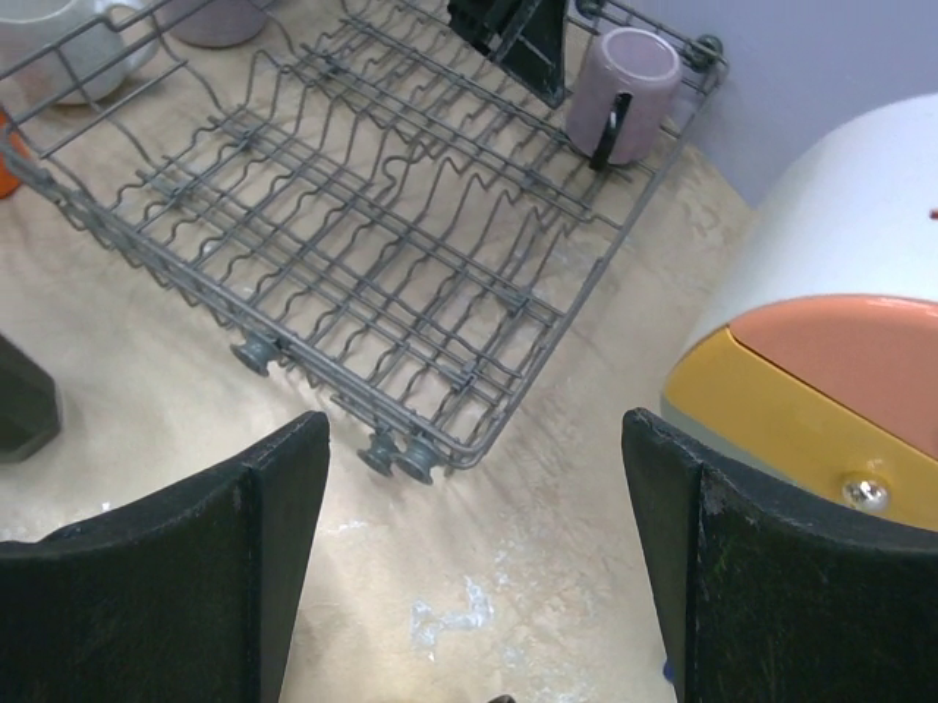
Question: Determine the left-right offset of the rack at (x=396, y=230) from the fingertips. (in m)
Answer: 0.070 m left

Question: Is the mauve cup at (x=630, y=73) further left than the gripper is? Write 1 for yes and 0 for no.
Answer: 0

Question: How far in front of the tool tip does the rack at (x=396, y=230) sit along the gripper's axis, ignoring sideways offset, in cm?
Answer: 31.7 cm

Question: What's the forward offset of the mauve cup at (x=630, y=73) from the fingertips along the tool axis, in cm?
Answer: 40.6 cm

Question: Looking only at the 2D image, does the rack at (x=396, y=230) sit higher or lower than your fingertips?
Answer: higher

